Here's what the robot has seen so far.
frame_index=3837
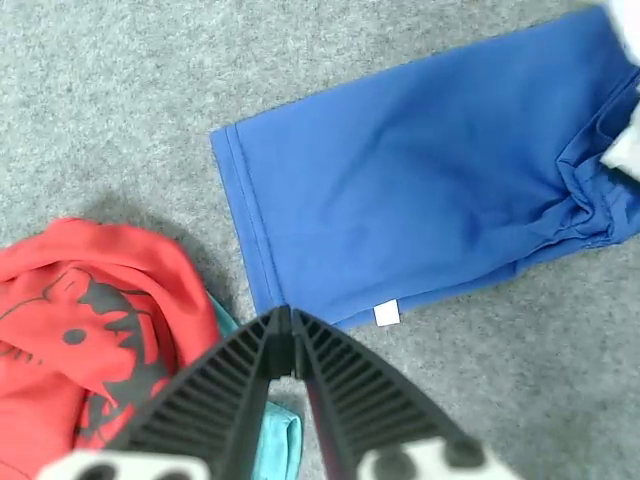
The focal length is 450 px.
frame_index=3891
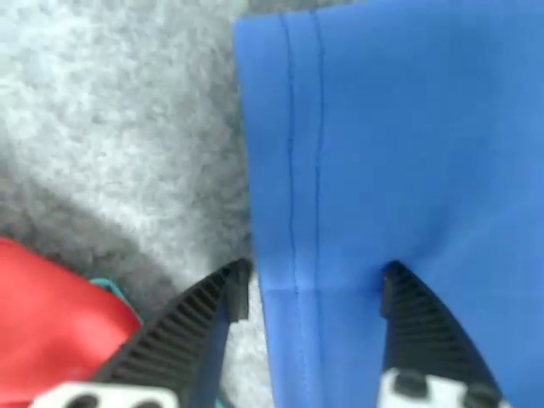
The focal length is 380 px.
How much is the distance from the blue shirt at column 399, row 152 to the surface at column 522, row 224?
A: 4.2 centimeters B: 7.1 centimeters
A: 4.2 centimeters
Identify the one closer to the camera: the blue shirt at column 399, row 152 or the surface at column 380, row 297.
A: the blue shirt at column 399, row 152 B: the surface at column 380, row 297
A: the blue shirt at column 399, row 152
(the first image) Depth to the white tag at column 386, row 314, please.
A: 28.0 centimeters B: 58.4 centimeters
A: 28.0 centimeters
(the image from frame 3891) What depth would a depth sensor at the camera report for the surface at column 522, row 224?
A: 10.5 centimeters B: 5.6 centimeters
A: 10.5 centimeters
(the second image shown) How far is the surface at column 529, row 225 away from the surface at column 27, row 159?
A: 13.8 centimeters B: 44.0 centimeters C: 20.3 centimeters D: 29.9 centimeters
A: 13.8 centimeters
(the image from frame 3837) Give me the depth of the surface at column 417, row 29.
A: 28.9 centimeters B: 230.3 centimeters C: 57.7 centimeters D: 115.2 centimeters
A: 28.9 centimeters
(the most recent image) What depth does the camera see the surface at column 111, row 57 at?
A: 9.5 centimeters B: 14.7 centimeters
A: 9.5 centimeters
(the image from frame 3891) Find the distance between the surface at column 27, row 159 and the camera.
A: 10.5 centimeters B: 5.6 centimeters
A: 10.5 centimeters
